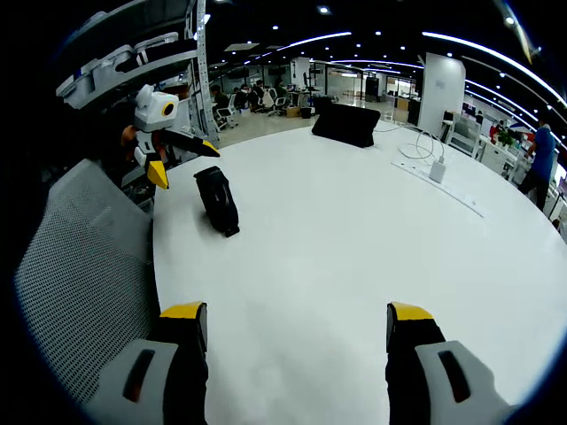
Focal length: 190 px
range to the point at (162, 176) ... 0.21 m
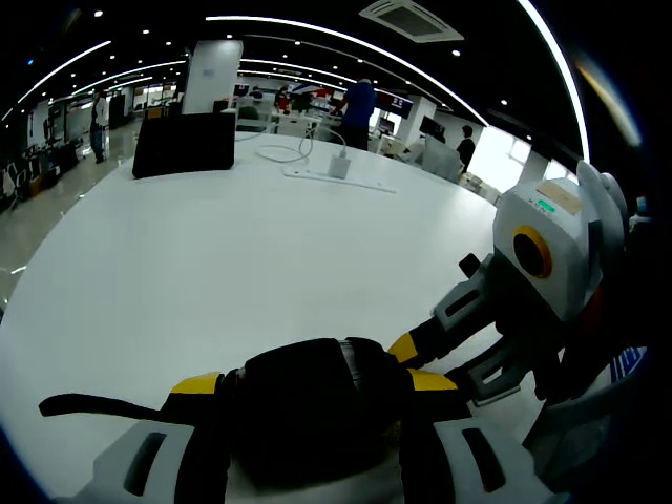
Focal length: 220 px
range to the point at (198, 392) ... 0.07 m
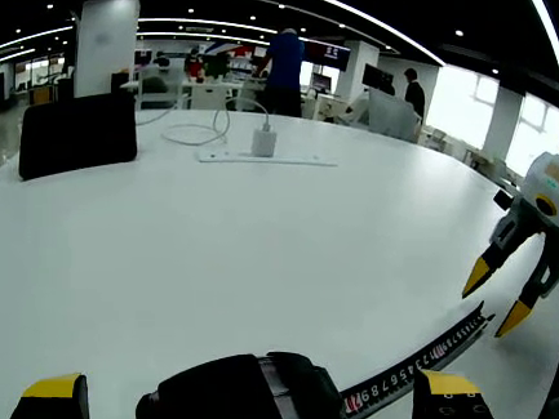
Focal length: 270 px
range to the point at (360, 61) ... 5.57 m
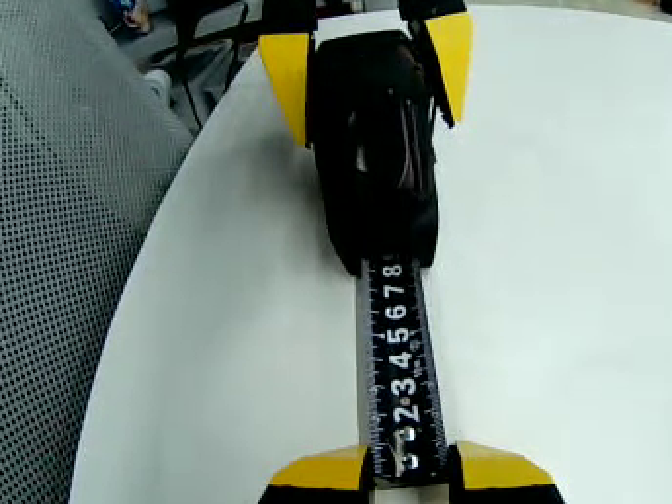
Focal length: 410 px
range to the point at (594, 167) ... 0.20 m
